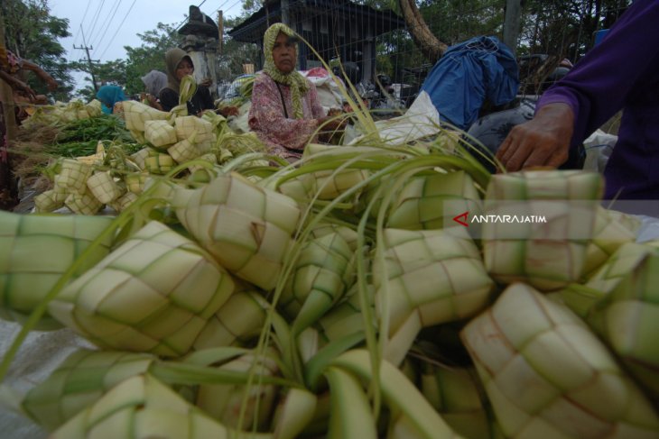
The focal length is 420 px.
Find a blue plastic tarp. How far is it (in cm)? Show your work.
Position in the image: (472, 79)
Edges: (435, 105), (511, 51)
Size in pixels = √((511 - 435)² + (105 - 51)²) = 93 px
Physical size ≈ 48.8 cm
Distance from the camera = focal length × physical size / size in pixels = 420 × 48.8 / 93 = 220.4 cm
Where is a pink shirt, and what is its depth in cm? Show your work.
Position in the image: (275, 118)
Edges: (256, 76), (303, 149)
Size in pixels = √((303 - 256)² + (149 - 76)²) = 87 px
Physical size ≈ 48.9 cm
Distance from the camera = focal length × physical size / size in pixels = 420 × 48.9 / 87 = 236.1 cm
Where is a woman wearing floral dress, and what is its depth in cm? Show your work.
Position in the image: (285, 98)
Edges: (274, 24), (292, 160)
Size in pixels = √((292 - 274)² + (160 - 24)²) = 137 px
Physical size ≈ 78.9 cm
Distance from the camera = focal length × physical size / size in pixels = 420 × 78.9 / 137 = 241.9 cm
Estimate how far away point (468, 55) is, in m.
2.158
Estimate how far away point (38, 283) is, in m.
0.588
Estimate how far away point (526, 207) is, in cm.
55.2
